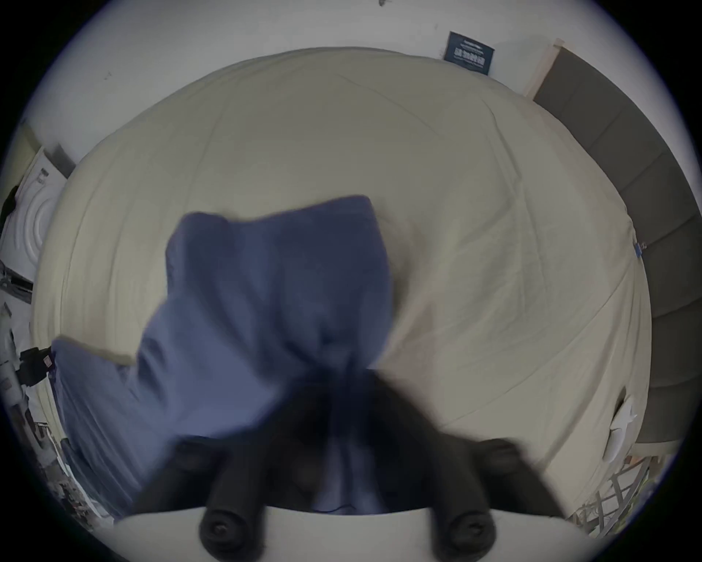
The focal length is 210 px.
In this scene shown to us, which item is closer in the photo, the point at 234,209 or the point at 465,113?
the point at 234,209

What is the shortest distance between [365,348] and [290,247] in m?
0.064

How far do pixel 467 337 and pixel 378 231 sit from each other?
0.083 meters

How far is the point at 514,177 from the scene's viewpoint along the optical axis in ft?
0.500

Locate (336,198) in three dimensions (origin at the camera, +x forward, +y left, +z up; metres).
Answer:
(0.132, 0.010, 0.056)

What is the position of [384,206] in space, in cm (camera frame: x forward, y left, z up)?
(13.2, -2.2, 5.0)

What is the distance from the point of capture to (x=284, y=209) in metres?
0.129

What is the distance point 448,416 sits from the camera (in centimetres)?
9.7

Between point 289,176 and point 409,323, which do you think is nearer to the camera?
point 409,323

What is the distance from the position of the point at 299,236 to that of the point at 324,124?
0.438 feet

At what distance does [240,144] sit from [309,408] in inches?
8.47

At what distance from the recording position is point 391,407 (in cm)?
6.7

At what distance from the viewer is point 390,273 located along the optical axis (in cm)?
11.2

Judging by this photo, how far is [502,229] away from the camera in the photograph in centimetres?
13.2

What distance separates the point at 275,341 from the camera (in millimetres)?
91

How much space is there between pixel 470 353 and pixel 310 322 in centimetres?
9.4

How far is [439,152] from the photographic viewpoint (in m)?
0.153

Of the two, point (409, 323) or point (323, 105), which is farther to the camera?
point (323, 105)

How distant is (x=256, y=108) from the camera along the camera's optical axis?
0.173 m

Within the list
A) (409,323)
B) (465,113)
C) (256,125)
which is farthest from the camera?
(465,113)

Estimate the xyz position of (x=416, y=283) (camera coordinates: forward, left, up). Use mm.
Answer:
(118, -39, -1)

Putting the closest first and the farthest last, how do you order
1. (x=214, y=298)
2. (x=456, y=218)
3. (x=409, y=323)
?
(x=214, y=298), (x=409, y=323), (x=456, y=218)

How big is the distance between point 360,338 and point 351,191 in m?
0.097
